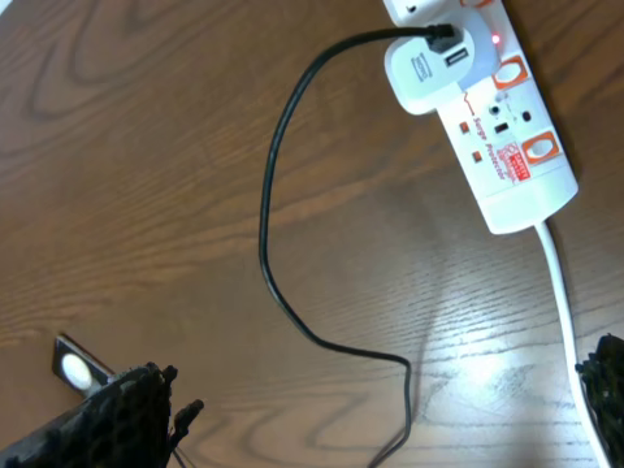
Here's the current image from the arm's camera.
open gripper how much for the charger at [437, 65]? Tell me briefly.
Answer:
The charger at [437, 65] is roughly 1.5 inches across.
